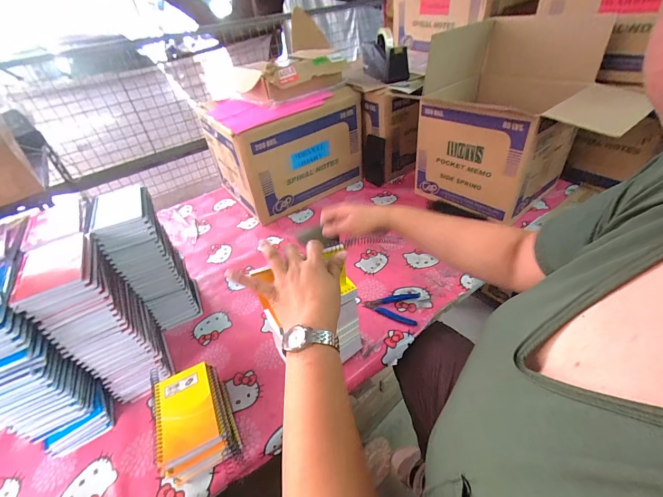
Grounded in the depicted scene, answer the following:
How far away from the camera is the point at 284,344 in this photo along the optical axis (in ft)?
1.08

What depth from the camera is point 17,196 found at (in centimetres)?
87.5

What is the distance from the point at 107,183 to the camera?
1671mm

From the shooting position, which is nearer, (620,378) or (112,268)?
(620,378)

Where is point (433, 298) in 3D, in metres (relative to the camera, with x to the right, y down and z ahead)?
(0.224, 0.110, 0.688)

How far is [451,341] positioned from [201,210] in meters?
0.87

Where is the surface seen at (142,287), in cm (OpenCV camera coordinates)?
(-37.3, 7.7, 61.9)

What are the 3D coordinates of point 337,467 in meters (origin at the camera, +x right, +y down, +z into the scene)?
(0.005, 0.178, 0.255)

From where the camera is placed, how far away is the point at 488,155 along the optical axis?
76.2 cm

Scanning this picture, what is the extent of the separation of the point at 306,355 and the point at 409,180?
2.906 feet

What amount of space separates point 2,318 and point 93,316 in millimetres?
95

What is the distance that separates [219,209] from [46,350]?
68.9 centimetres

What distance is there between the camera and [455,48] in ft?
2.68

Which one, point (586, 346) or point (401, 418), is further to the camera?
point (401, 418)

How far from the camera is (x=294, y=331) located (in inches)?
13.03

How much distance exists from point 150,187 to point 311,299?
1.81m

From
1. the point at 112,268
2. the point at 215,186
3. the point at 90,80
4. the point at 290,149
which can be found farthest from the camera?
the point at 215,186

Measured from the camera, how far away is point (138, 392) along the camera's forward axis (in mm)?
576

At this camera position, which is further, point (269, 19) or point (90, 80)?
point (269, 19)

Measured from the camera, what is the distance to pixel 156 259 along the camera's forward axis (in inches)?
23.79

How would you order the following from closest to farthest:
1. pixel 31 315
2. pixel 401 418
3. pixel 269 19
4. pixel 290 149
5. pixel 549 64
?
pixel 31 315
pixel 290 149
pixel 549 64
pixel 401 418
pixel 269 19

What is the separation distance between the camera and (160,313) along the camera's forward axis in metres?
0.67

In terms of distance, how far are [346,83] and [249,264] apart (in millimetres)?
602
